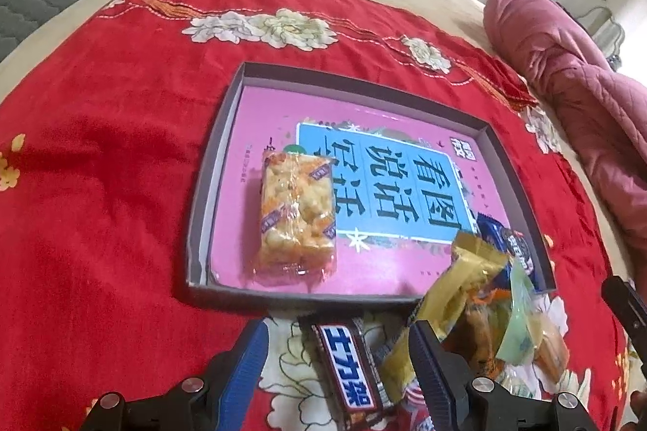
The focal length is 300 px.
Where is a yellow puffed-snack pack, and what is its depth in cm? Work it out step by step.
Location: (296, 214)
Edges: (260, 207), (334, 212)
Apparent span = √((334 − 260)² + (212 − 207)²) = 74 px
True span ≈ 4.5 cm
Depth = focal length × true span / apparent span = 300 × 4.5 / 74 = 18.2 cm
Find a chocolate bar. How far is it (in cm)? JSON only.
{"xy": [348, 365], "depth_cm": 16.6}
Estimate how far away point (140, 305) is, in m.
0.142
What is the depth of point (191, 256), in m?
0.149
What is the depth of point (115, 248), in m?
0.156
